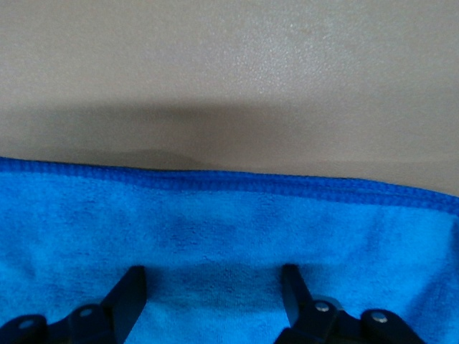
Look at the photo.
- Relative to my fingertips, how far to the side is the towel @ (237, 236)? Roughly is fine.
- right by 13 mm
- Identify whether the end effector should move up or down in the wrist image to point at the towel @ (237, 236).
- up
